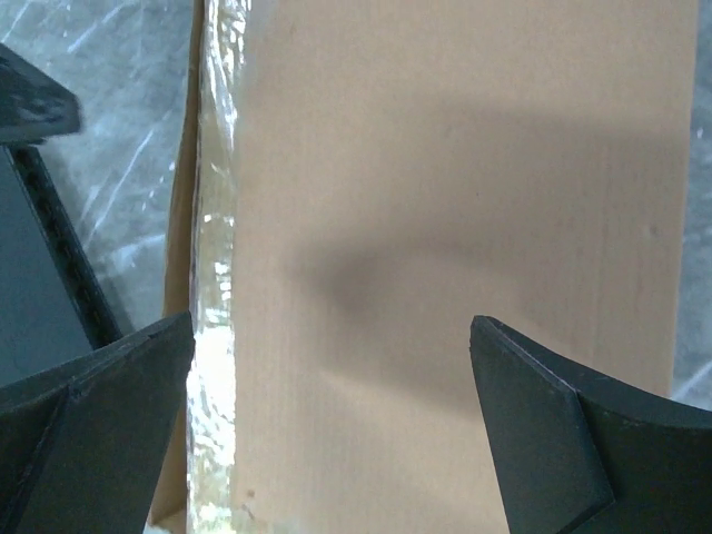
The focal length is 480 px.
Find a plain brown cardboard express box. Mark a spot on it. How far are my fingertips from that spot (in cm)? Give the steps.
Where the fingertips would meet: pixel (332, 325), depth ≈ 14.9 cm
Plain brown cardboard express box: pixel (462, 139), depth ≈ 17.6 cm
Ahead = object depth - fingertip depth = 17.6 - 14.9 = 2.7 cm
Right of the fingertips ≈ 4.6 cm
Down from the fingertips ≈ -6.4 cm
Distance = √(ahead² + right² + down²) = √(2.7² + 4.6² + (-6.4)²) = 8.3 cm
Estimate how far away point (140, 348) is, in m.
0.112
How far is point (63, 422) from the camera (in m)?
0.082
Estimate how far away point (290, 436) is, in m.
0.196
